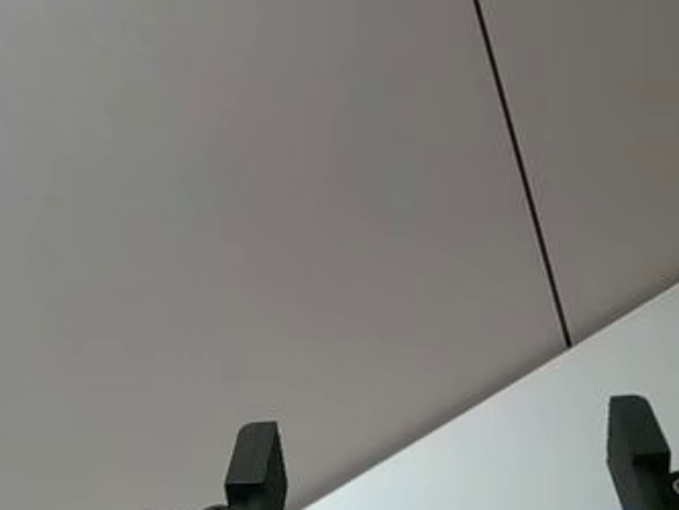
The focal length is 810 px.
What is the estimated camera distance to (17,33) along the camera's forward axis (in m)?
0.424

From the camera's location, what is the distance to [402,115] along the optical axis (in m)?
0.516

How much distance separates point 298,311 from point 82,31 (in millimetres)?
211

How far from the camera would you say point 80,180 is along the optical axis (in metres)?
0.454

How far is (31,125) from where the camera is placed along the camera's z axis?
43.8 cm

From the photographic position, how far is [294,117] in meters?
0.490

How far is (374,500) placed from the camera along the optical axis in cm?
52.3

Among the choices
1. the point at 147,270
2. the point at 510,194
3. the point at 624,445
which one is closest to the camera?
the point at 624,445

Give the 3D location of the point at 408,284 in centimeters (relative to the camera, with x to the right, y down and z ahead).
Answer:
(4.8, 1.9, 54.8)

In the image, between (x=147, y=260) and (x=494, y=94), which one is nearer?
(x=147, y=260)

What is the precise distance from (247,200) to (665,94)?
336 mm

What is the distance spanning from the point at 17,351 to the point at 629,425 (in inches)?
15.00

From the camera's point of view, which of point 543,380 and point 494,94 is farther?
point 543,380

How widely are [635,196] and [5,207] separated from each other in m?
0.438

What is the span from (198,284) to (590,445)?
0.852 ft

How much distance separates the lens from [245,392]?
523 mm

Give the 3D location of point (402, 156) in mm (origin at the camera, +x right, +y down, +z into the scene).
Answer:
(42, -65, 524)

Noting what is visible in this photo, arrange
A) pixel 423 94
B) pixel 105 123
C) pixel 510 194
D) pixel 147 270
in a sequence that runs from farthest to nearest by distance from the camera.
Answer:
pixel 510 194 > pixel 423 94 > pixel 147 270 > pixel 105 123

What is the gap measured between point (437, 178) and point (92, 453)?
26.9 centimetres

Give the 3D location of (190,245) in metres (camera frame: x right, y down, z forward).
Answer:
(-0.087, -0.006, 0.486)

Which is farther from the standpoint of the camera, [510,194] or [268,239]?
[510,194]

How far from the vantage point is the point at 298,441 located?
0.545 meters

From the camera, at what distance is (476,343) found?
0.582 meters
